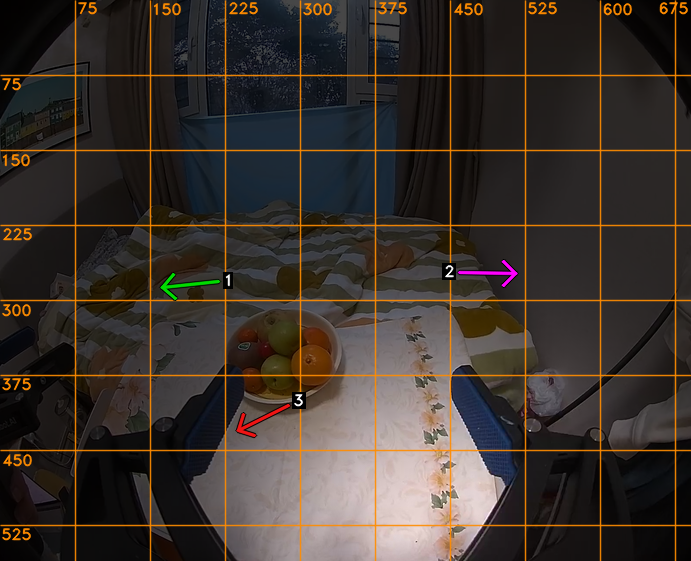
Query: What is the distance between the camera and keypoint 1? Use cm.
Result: 84.5 cm
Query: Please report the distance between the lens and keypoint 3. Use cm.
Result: 32.4 cm
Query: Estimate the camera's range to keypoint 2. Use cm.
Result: 94.8 cm
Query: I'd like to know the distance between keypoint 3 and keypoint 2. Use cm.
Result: 109.6 cm
